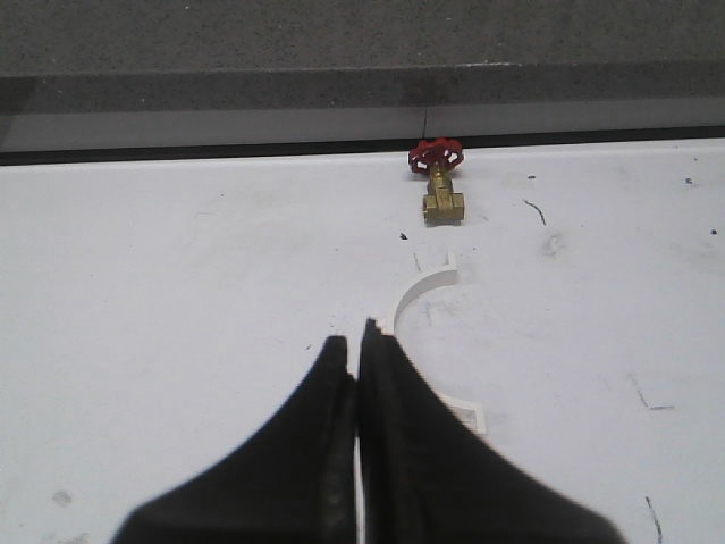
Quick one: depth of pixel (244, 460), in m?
0.074 meters
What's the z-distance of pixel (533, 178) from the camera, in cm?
52.8 centimeters
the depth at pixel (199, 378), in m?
0.401 meters
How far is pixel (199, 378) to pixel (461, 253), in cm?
23.1 centimeters
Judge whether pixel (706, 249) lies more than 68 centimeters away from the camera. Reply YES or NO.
NO
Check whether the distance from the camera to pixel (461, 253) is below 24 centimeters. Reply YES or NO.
NO
